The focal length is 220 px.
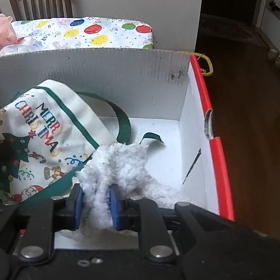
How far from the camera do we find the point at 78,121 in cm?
22.8

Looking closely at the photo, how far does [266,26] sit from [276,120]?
5.191 ft

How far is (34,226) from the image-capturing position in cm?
6.4

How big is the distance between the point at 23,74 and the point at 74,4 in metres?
1.118

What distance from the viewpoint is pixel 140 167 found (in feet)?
0.516

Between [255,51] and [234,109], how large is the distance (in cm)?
114.2

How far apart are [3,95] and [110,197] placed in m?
0.246

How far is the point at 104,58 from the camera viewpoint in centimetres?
23.4

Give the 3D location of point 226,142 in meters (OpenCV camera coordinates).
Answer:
(0.511, 0.014, 1.229)

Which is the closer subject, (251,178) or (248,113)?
(251,178)

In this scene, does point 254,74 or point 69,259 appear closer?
point 69,259

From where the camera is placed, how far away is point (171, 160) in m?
0.269

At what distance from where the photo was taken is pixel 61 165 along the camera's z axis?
0.697 ft

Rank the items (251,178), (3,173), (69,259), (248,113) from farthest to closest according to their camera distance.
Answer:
1. (248,113)
2. (251,178)
3. (3,173)
4. (69,259)

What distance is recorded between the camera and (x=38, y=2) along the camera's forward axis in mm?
1033

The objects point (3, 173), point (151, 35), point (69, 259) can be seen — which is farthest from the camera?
point (151, 35)

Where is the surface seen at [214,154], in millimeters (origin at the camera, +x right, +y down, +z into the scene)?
(55, 10, 153)

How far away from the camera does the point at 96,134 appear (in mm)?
237

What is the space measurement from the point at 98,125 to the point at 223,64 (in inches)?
71.20

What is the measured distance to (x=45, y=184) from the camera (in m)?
0.203

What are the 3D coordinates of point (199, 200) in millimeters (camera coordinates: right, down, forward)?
(49, 47, 166)

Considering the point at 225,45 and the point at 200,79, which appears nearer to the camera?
the point at 200,79

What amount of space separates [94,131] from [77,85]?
0.069 m
